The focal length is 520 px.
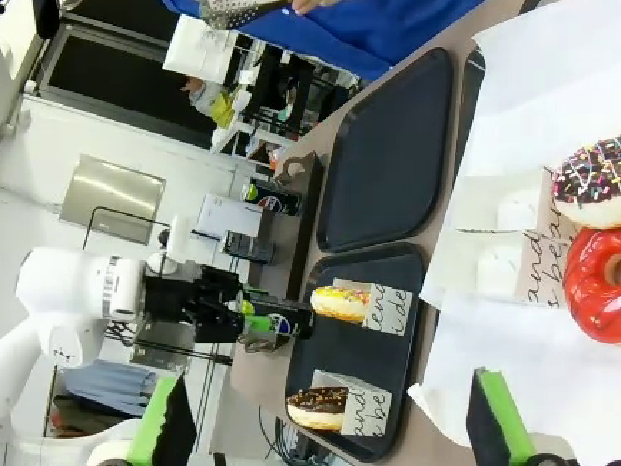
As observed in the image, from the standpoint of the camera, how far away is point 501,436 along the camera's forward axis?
0.337ft

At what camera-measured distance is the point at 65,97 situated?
11.293 ft

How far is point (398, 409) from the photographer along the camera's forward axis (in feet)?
1.745

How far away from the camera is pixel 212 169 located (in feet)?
12.140

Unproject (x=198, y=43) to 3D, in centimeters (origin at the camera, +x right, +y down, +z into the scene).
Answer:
(-54.6, -92.0, 236.4)

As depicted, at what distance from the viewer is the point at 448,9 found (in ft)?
2.434

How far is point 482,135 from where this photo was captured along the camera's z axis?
20.06 inches

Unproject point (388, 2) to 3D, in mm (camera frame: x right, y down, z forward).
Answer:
(118, -352, 729)

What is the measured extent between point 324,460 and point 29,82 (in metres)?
3.548

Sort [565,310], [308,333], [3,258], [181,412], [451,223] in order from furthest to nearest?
[3,258], [308,333], [451,223], [565,310], [181,412]

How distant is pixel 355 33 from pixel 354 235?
0.328 metres

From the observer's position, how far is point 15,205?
10.280ft

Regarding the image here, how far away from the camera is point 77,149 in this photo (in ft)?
10.950

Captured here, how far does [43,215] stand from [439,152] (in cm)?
327.1

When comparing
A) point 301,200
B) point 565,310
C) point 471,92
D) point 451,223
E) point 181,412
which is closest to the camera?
point 181,412

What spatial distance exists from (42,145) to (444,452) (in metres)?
3.519

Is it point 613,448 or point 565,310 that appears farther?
point 565,310

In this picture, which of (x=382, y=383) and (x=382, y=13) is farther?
(x=382, y=13)

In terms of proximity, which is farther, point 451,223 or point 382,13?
point 382,13

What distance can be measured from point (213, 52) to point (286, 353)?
189.9 cm

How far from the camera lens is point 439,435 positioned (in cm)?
47.1

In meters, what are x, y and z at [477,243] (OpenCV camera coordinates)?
(0.143, 0.009, 0.431)

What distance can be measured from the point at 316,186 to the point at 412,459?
582 mm
